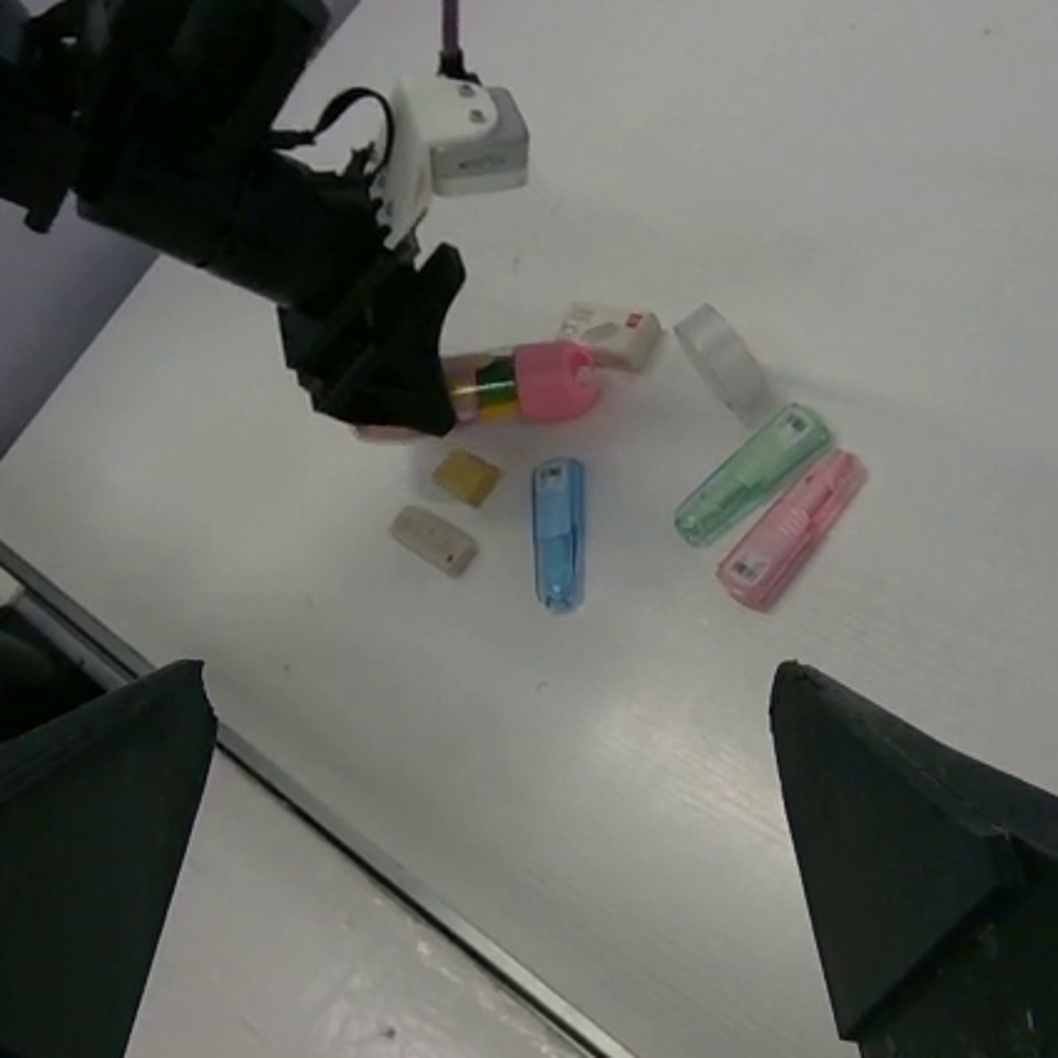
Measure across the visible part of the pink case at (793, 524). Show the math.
True size ≈ 8.7 cm
Edges: (735, 598), (851, 453)
Size in pixels = √((851 - 735)² + (598 - 453)²) = 186 px
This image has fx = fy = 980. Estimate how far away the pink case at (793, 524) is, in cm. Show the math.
Depth = focal length × true size / size in pixels = 980 × 8.7 / 186 = 45.8 cm
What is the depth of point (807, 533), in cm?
43.4
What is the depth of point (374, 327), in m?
0.436
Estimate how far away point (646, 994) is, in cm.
38.6
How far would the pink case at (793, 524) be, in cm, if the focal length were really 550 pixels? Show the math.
Depth = focal length × true size / size in pixels = 550 × 8.7 / 186 = 25.7 cm
